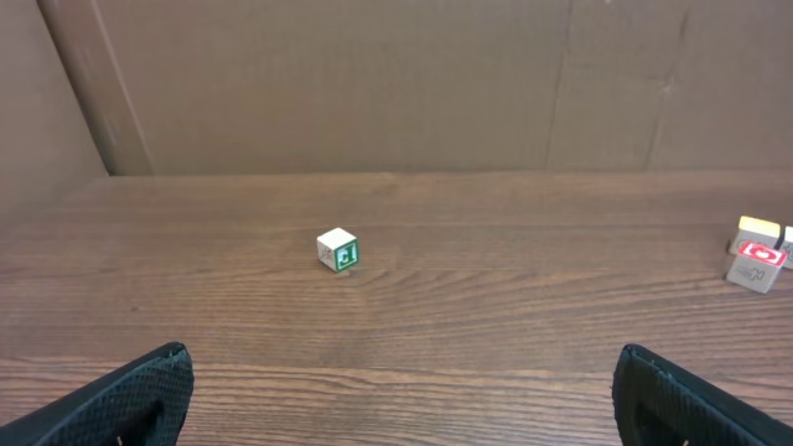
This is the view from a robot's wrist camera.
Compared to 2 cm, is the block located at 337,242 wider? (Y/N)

Y

